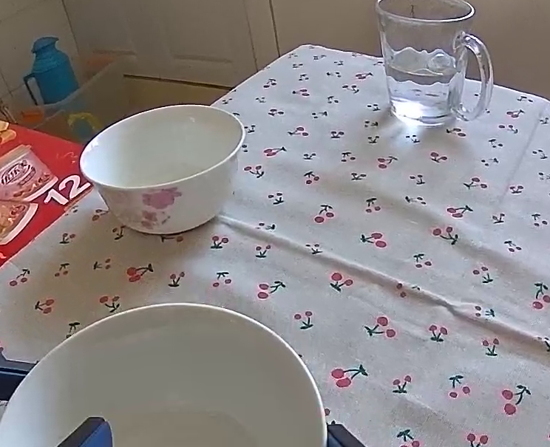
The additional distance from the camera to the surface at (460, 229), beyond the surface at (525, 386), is 9 centimetres.
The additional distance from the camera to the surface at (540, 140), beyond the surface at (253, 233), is 6 centimetres.
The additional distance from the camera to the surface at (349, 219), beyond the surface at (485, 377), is 11 centimetres.
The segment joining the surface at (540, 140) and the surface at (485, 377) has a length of 25 centimetres.
